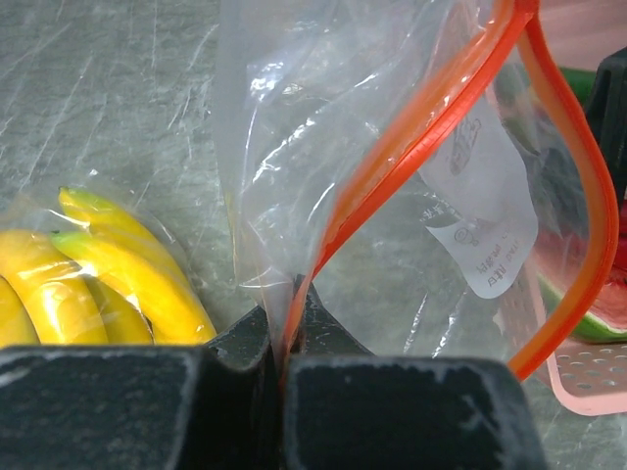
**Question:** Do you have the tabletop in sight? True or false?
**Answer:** True.

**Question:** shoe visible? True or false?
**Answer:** False.

